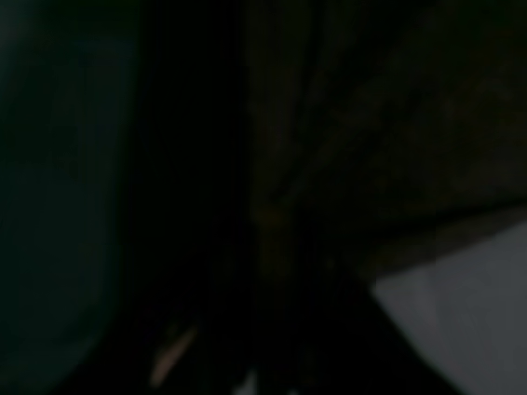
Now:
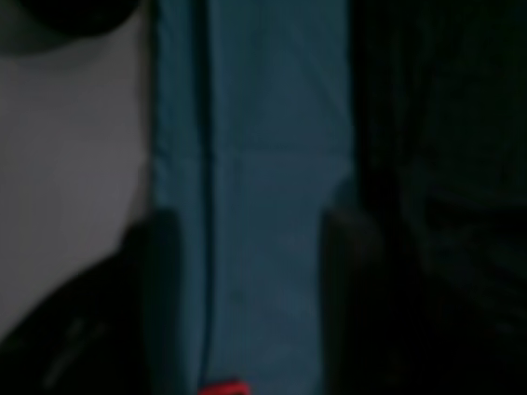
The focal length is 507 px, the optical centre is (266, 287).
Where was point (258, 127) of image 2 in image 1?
out of view
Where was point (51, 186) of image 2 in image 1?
out of view
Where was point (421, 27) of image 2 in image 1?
out of view
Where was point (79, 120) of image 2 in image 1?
out of view
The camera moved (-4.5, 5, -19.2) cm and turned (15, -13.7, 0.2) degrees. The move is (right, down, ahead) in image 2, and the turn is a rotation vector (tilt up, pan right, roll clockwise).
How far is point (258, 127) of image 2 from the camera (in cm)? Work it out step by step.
Match in image 1: out of view, so can't triangulate
Depth by eye: about 27.8 cm
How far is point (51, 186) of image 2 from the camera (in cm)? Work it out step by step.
Match in image 1: out of view, so can't triangulate
Depth by eye: about 23.7 cm
